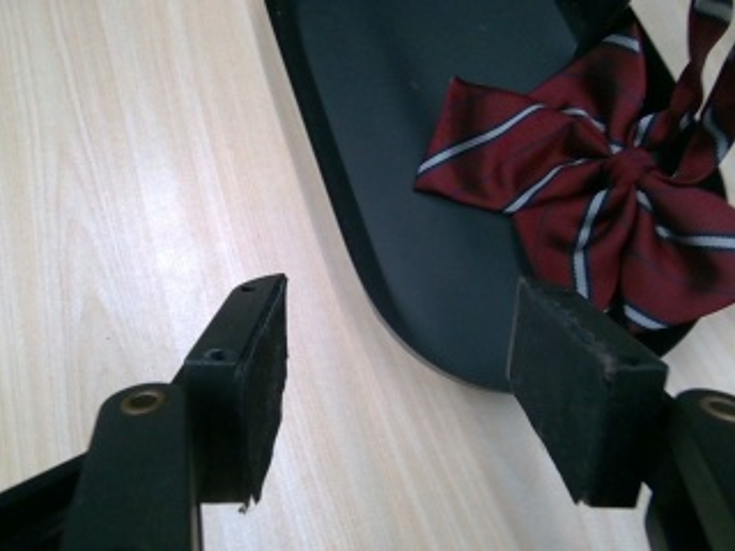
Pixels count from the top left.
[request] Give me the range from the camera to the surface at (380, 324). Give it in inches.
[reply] About 9.1 in
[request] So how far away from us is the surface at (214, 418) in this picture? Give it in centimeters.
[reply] About 7.1 cm
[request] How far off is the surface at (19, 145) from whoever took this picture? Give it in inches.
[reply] About 10.5 in
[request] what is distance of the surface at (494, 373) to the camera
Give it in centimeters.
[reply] About 22.0 cm
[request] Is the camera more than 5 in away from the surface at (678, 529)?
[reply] No
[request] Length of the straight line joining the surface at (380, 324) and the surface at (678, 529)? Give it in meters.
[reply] About 0.169 m
